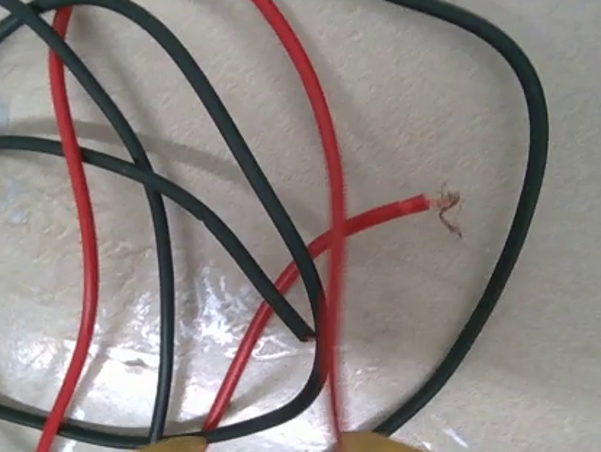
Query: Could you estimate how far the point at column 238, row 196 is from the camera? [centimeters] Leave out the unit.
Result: 12.6
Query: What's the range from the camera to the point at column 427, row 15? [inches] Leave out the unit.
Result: 4.6
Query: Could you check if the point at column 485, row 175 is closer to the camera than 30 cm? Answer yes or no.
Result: yes
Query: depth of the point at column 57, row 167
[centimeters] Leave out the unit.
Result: 13.0
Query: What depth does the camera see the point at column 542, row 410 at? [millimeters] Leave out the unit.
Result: 125
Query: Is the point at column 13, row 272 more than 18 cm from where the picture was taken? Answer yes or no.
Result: no
